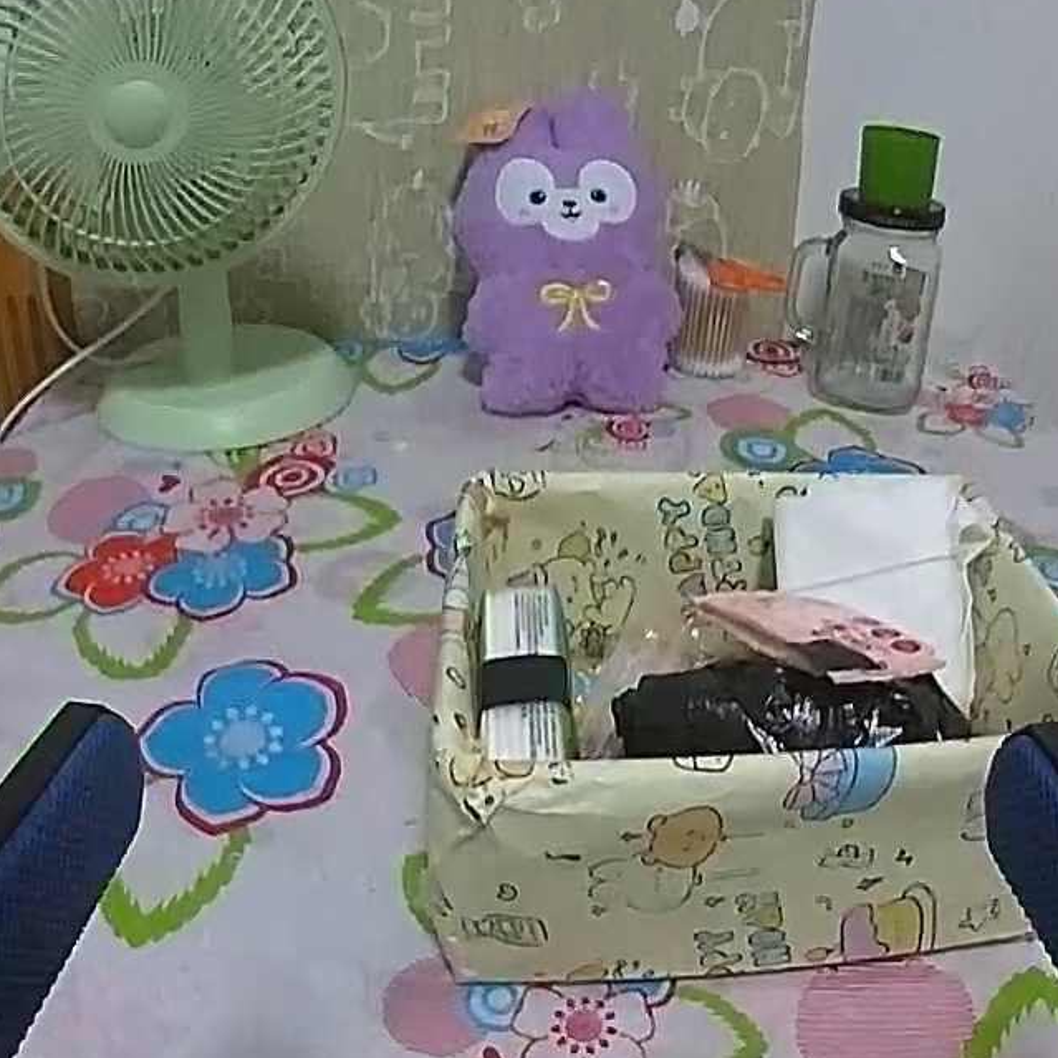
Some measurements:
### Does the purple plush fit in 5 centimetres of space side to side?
no

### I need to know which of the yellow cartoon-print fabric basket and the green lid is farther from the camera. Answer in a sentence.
Of the yellow cartoon-print fabric basket and the green lid, the one sitting further away is the green lid.

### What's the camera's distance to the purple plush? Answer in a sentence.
The camera sees the purple plush at a depth of 65.6 centimetres.

